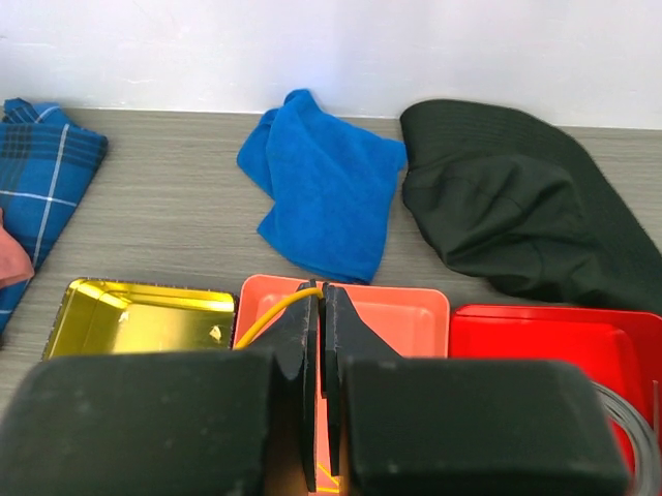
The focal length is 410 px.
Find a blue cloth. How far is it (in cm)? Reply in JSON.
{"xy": [327, 171], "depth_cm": 41.4}
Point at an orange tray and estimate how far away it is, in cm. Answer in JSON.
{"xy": [410, 317], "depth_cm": 40.1}
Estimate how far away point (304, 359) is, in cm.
7.9
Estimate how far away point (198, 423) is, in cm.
3.1
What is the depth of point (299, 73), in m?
0.44
